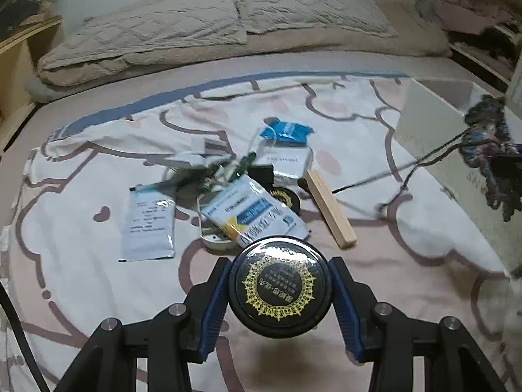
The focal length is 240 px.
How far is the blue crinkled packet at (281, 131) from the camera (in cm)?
34.0
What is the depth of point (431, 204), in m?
0.274
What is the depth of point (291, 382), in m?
0.151
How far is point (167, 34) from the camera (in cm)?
53.9
